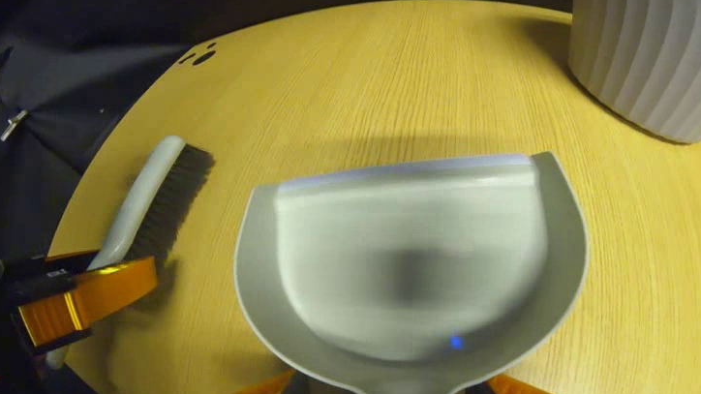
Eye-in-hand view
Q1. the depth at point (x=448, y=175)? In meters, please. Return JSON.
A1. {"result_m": 0.184}

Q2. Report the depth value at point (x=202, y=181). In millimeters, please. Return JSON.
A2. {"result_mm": 291}

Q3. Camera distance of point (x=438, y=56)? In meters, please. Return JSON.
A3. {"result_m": 0.312}

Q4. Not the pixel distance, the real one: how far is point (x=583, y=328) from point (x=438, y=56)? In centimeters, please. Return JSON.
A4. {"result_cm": 33.0}

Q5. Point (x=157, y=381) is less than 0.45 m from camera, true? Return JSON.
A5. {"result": true}

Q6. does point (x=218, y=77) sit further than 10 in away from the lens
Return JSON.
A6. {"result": true}

